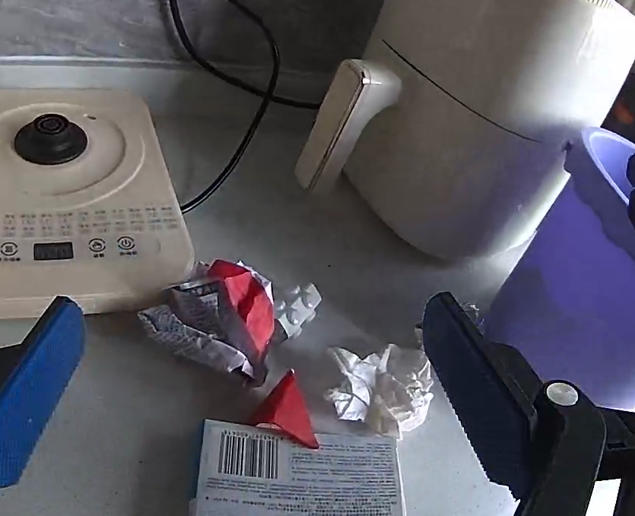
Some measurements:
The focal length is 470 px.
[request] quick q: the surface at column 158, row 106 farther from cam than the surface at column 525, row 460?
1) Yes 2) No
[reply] 1)
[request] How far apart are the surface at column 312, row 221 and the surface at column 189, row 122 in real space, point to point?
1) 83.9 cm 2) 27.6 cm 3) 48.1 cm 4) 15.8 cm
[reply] 4)
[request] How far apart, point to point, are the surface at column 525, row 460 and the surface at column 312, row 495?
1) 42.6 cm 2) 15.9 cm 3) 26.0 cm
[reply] 2)
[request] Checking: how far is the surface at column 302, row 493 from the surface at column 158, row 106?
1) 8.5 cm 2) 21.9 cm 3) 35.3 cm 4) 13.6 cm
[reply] 3)
